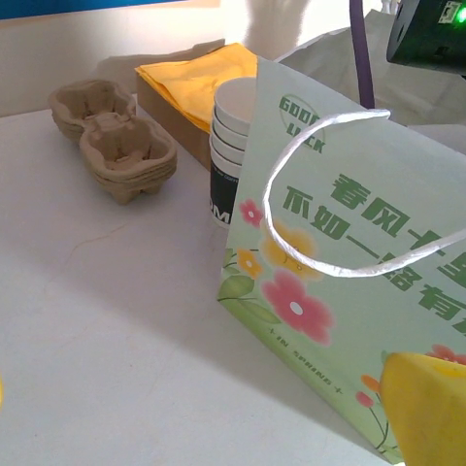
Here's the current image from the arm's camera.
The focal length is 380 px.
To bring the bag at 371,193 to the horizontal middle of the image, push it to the left.
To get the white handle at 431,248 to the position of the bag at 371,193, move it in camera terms 2.3 centimeters left, 2.7 centimeters up and 1.3 centimeters forward.
